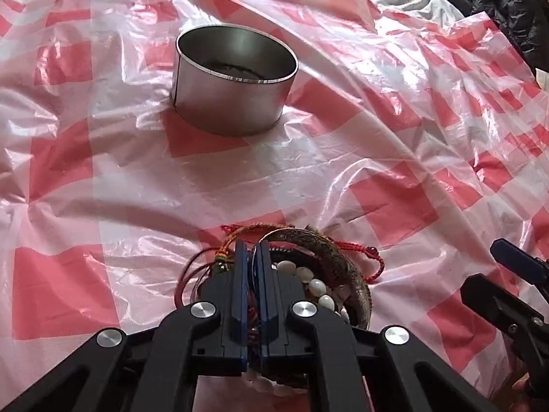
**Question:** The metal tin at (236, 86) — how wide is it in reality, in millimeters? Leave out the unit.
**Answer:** 88

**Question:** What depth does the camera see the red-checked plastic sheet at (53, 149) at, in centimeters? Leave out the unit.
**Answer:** 18.8

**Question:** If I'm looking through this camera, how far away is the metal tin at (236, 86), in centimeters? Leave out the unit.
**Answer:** 19.5

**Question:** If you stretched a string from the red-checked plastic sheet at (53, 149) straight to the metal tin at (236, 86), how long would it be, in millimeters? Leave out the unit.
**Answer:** 141

